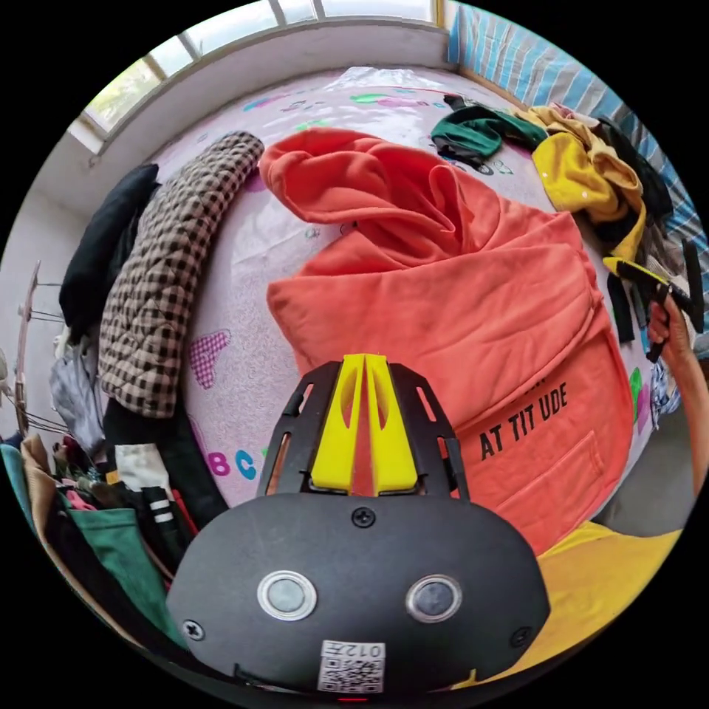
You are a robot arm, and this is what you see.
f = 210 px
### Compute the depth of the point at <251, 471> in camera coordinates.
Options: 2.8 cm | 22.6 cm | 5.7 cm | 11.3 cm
22.6 cm

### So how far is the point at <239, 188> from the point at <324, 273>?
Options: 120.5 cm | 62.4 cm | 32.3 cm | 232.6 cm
32.3 cm

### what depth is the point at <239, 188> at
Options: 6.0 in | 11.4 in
11.4 in

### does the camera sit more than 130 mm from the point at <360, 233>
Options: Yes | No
Yes

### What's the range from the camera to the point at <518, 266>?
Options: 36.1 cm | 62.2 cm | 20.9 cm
20.9 cm

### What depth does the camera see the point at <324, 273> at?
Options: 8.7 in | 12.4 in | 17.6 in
8.7 in

